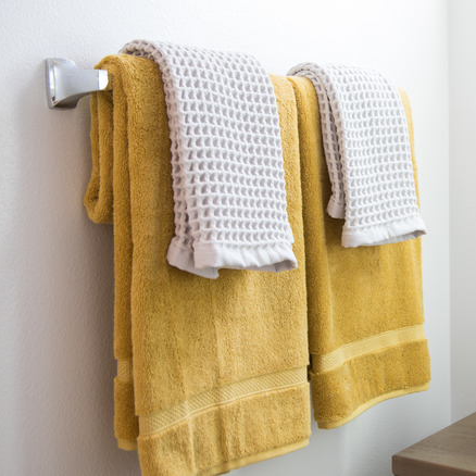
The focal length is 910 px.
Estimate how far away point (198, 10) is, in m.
1.477
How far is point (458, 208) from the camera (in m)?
2.153
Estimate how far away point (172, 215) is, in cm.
126.3
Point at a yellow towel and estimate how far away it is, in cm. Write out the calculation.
Location: (354, 296)
Edge pixels: (309, 80), (377, 400)
Apparent size = sqrt((377 - 309)^2 + (400 - 80)^2) = 327 px
Physical size ≈ 55.8 cm
Distance from the camera = focal length * physical size / apparent size = 910 * 55.8 / 327 = 155.3 cm
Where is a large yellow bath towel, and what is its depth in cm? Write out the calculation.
Location: (186, 320)
Edge pixels: (124, 55), (235, 466)
Apparent size = sqrt((235 - 124)^2 + (466 - 55)^2) = 426 px
Physical size ≈ 59.5 cm
Distance from the camera = focal length * physical size / apparent size = 910 * 59.5 / 426 = 127.1 cm
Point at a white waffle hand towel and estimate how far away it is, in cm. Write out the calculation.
Location: (223, 160)
Edge pixels: (199, 49), (245, 268)
Apparent size = sqrt((245 - 199)^2 + (268 - 49)^2) = 224 px
Physical size ≈ 31.3 cm
Distance from the camera = focal length * physical size / apparent size = 910 * 31.3 / 224 = 127.2 cm
